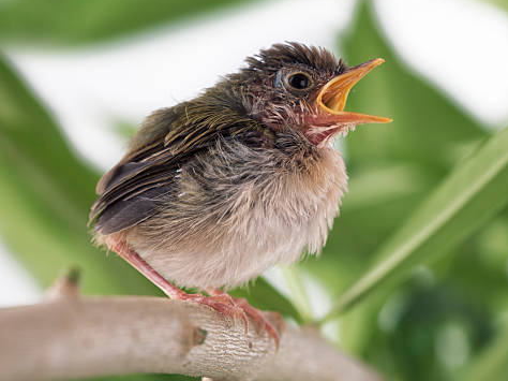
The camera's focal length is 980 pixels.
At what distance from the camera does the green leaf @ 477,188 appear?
6.5 inches
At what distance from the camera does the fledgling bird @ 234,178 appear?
6.6 inches
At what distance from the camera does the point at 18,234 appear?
8.2 inches
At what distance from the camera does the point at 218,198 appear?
6.6 inches
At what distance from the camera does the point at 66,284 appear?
5.2 inches
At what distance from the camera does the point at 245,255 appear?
6.5 inches
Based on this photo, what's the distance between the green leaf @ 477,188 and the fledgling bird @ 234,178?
1.6 inches
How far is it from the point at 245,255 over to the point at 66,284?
1.6 inches
